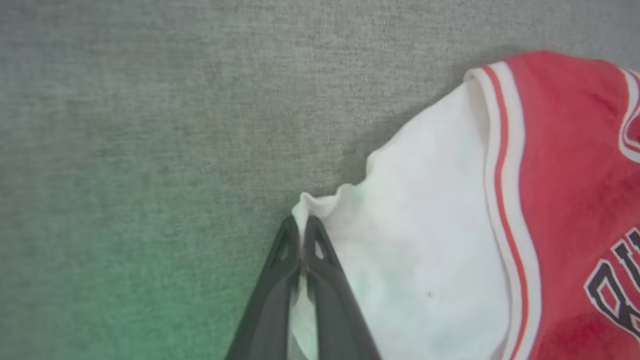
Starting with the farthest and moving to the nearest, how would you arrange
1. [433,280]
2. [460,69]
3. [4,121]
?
[460,69]
[433,280]
[4,121]

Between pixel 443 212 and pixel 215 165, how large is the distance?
0.295ft

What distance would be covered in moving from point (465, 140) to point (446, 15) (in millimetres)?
63

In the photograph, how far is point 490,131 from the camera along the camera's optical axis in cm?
11.4

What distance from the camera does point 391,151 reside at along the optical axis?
0.102 metres

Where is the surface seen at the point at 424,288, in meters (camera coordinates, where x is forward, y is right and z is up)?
(0.105, 0.041, -0.042)

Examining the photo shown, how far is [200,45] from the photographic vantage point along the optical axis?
0.304ft

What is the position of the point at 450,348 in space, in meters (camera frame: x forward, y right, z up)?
(0.109, 0.055, -0.071)

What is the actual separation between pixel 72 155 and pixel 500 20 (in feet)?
0.649

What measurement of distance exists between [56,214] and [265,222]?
6.7cm

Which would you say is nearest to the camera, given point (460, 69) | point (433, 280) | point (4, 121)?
point (4, 121)

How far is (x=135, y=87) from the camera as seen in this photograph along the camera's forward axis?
0.282ft

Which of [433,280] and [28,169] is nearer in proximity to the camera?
[28,169]

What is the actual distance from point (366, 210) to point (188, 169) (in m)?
0.064

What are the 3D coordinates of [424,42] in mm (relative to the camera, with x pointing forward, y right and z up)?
(126, 47, 62)

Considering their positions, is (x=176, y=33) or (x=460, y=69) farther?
(x=460, y=69)

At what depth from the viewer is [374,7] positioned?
0.117 meters

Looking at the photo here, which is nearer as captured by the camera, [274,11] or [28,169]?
[28,169]

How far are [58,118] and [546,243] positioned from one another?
0.636 feet

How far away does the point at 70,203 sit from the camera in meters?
0.080

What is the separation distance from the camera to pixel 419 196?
4.16 inches

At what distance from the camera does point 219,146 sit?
9.5 centimetres

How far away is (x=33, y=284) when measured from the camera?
0.250 ft
